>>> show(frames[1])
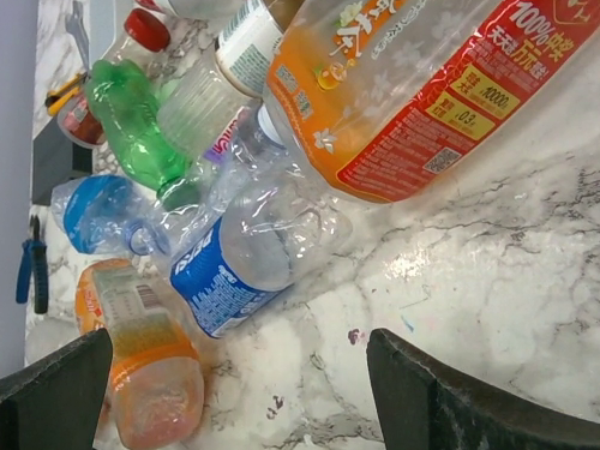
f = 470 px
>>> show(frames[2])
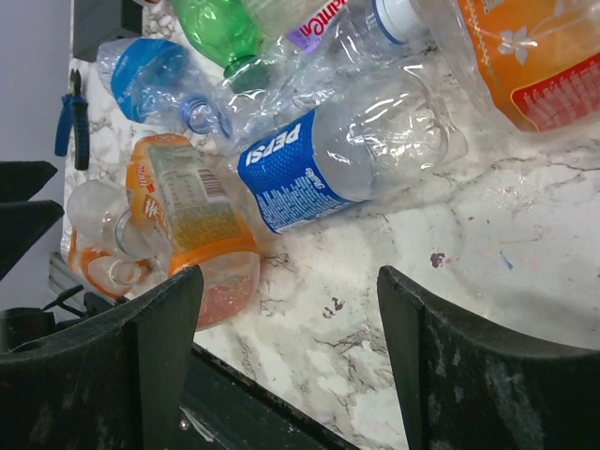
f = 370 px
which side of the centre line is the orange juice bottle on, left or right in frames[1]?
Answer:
left
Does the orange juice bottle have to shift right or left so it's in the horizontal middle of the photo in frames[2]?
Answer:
right
